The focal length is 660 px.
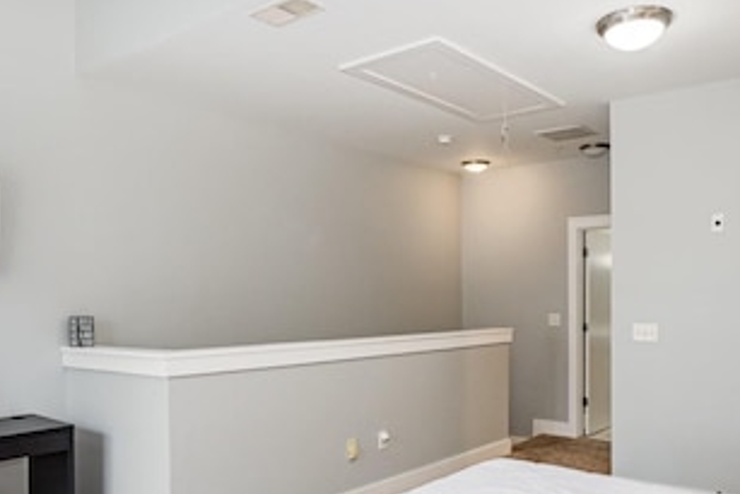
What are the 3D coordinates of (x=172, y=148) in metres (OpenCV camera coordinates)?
(-1.24, -0.60, 4.35)

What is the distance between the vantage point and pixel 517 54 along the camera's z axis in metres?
3.48

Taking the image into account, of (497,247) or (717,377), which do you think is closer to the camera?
(717,377)

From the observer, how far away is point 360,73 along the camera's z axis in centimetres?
380

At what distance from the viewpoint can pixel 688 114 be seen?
3.94 m

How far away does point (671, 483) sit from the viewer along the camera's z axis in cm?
375

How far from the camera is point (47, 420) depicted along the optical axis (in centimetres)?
345

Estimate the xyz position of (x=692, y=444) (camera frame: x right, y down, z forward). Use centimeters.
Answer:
(193, 118, 372)

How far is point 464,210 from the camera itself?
663 cm

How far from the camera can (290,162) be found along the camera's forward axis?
5.07 metres

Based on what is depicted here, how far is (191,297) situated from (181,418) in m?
1.40

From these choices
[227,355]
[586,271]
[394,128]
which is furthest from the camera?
[586,271]

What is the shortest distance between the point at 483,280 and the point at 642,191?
8.40 feet

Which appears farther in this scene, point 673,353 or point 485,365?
point 485,365

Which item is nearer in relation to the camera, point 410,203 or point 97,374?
point 97,374

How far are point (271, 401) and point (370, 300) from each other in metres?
2.25

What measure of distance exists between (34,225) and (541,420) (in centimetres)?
446

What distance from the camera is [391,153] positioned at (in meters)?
5.70

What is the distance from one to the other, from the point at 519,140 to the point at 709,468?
278cm

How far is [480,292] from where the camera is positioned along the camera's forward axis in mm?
6476

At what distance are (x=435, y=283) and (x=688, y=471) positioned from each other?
302 cm

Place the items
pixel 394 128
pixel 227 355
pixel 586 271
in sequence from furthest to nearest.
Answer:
pixel 586 271, pixel 394 128, pixel 227 355

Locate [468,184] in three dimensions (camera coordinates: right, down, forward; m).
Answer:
(1.00, -0.59, 6.60)
